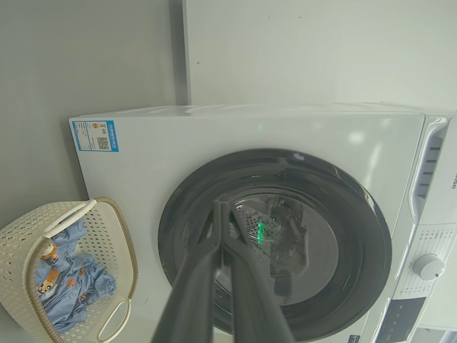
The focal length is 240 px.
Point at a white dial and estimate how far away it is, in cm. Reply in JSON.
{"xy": [429, 267], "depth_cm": 40.2}
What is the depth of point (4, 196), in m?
0.372
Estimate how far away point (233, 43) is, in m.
0.780
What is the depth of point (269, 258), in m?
0.491
